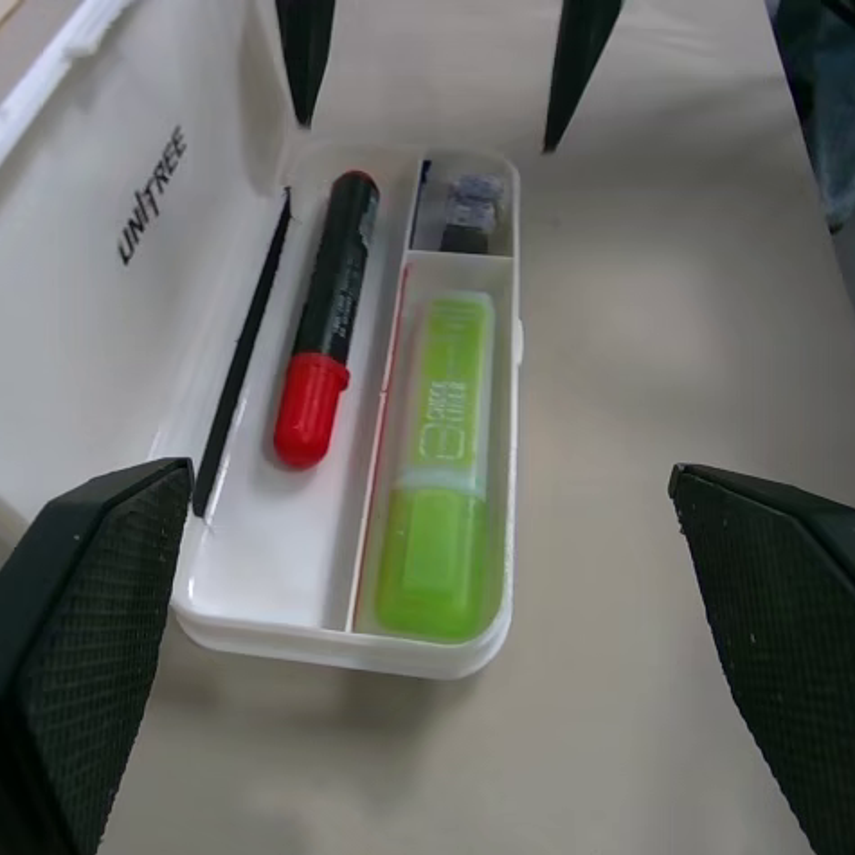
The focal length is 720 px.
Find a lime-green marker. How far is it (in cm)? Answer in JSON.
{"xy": [431, 576], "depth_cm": 16.5}
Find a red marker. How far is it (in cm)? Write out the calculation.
Position in the image: (314, 377)
Edge pixels: (302, 314), (351, 326)
Size in the image = √((351 − 302)² + (326 − 314)²) = 50 px
Physical size ≈ 1.5 cm
Depth = focal length × physical size ÷ size in the image = 720 × 1.5 ÷ 50 = 21.6 cm
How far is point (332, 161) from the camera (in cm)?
26.2
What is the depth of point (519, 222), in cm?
26.8
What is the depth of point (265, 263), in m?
0.231
